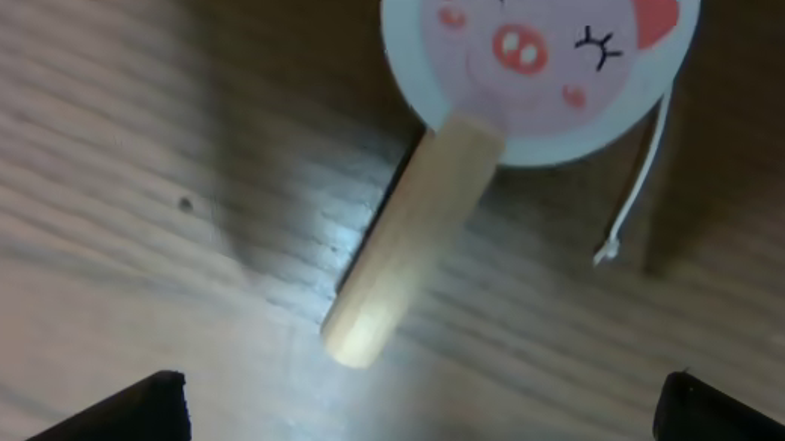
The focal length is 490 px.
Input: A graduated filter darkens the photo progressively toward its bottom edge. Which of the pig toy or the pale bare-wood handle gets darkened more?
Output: the pale bare-wood handle
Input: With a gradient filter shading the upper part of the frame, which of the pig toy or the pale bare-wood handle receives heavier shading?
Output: the pig toy
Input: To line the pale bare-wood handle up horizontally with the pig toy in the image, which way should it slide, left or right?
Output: right
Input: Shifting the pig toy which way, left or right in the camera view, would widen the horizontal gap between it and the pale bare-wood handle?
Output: right
